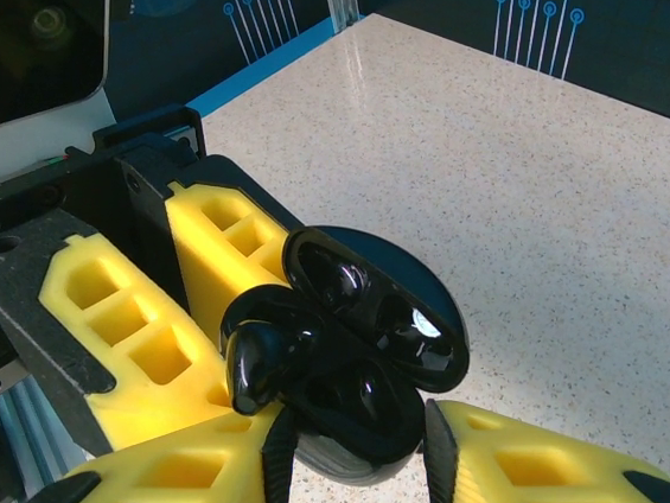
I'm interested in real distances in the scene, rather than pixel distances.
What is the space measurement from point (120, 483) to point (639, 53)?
0.65m

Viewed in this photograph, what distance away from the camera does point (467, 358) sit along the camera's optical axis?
0.09 metres

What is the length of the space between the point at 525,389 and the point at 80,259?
14.52 inches

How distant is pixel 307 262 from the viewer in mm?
105

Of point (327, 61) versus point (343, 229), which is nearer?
point (343, 229)

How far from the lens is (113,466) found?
65 mm

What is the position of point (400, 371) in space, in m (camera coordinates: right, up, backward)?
(0.014, -0.025, -0.096)

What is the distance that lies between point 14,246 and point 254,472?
81 mm

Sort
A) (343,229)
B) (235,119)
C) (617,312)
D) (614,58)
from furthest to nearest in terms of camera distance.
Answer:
(235,119) → (614,58) → (617,312) → (343,229)

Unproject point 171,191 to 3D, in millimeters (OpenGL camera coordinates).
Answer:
(-43, 16, -124)

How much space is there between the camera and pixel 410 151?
1.911ft

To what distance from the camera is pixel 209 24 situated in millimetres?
730

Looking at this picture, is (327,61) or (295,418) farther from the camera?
(327,61)

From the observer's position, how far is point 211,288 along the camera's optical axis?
12.5 cm

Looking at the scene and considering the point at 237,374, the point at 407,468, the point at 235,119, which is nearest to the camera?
the point at 237,374

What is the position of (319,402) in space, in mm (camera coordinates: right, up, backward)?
(-3, -29, -90)

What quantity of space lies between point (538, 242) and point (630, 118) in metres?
0.23

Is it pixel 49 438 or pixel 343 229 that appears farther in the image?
pixel 49 438

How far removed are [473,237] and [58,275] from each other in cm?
43.6

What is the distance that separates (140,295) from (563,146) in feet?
1.81

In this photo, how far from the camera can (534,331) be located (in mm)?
409

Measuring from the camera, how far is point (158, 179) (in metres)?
0.13

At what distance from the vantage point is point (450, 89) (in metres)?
0.65
